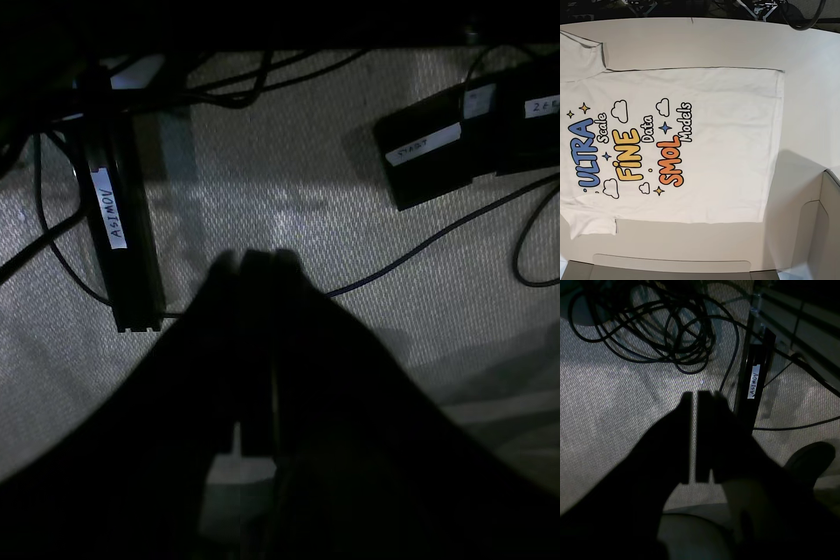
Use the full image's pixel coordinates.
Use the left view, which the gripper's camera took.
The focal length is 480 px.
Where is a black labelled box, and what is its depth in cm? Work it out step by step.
Location: (116, 230)
Opposite edges: (99, 120), (139, 331)
Apparent span = sqrt((139 - 99)**2 + (331 - 120)**2) = 215 px
True span ~ 22.5 cm
Distance from the camera = focal length * true span / apparent span = 480 * 22.5 / 215 = 50.2 cm
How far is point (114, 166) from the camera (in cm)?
47.8
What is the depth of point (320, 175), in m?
0.56
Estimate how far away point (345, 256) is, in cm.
62.5
